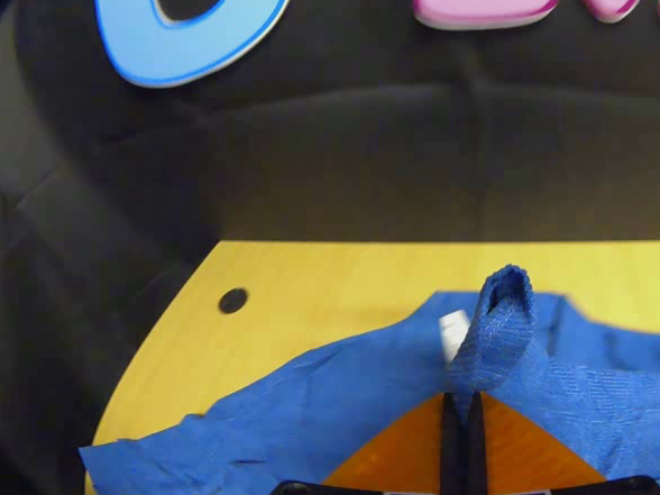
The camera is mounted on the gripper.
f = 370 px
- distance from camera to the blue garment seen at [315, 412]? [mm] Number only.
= 352
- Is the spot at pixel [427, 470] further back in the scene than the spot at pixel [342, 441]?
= Nope
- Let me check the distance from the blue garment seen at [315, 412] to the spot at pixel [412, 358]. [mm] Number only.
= 126
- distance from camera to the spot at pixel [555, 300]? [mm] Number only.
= 322
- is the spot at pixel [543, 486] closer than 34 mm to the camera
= Nope
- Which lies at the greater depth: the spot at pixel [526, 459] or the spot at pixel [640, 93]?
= spot at pixel [640, 93]
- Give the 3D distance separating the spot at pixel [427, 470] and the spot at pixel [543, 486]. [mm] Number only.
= 31
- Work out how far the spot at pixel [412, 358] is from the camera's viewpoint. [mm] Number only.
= 355
